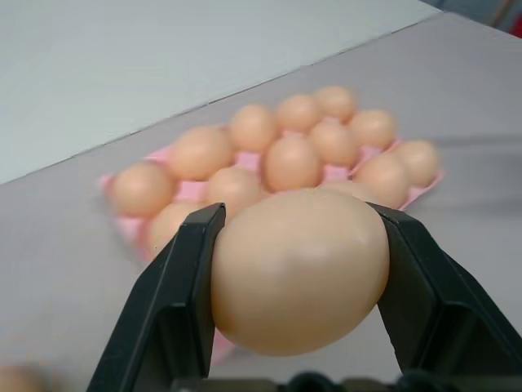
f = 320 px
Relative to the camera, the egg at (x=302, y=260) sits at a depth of 71 millimeters.
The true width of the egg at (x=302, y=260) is 42 millimeters.
